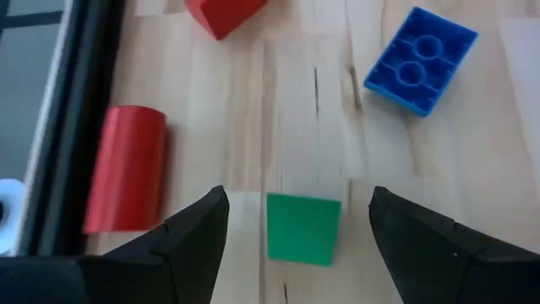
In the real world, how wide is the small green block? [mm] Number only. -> 31
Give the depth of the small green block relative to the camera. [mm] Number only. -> 117
